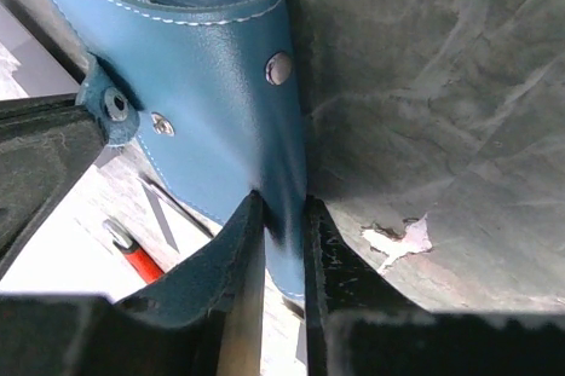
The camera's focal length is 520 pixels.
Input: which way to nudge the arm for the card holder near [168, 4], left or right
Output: Left.
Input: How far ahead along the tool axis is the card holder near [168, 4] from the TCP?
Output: 0.008 meters.
